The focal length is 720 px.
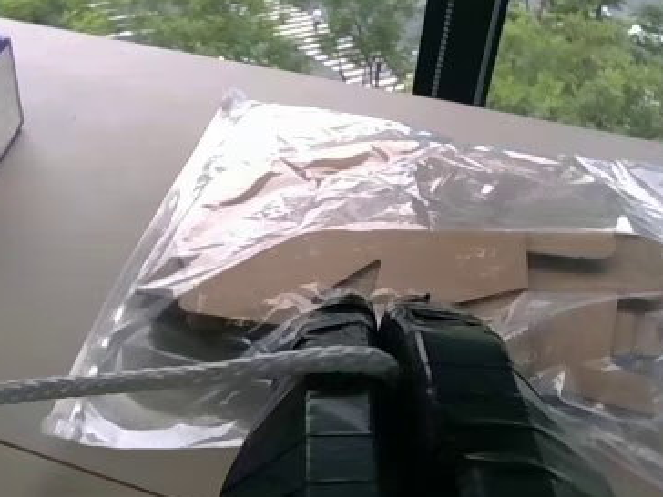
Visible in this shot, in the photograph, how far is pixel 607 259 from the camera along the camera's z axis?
27.7 cm

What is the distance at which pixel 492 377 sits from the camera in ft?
0.233

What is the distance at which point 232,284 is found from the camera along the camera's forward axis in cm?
28.4

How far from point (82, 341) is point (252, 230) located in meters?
0.087

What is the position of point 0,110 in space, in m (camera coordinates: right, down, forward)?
(-0.181, -0.076, 0.387)

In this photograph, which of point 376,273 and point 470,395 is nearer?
point 470,395

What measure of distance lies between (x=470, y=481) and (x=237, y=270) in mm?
232

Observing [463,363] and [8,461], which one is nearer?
[463,363]

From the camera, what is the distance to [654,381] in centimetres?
24.6

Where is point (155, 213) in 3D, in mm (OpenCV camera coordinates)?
(-83, -16, 336)

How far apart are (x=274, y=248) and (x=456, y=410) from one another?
0.752 feet

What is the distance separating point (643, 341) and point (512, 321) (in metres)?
0.045

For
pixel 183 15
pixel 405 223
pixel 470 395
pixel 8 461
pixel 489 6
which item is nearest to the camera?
pixel 470 395

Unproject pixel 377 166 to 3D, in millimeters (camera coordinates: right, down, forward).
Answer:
(22, -39, 343)

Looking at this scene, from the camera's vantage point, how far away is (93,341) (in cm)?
27.0

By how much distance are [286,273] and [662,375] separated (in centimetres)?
14.0

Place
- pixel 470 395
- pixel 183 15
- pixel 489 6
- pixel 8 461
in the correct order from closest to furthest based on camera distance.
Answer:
pixel 470 395, pixel 8 461, pixel 489 6, pixel 183 15

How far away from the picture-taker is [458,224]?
0.303m

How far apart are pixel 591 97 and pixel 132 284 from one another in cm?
87.2

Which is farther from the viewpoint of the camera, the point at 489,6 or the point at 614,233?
the point at 489,6

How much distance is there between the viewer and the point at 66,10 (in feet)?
3.403

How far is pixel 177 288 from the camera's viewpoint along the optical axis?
292 millimetres

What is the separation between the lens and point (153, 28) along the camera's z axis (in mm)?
1057
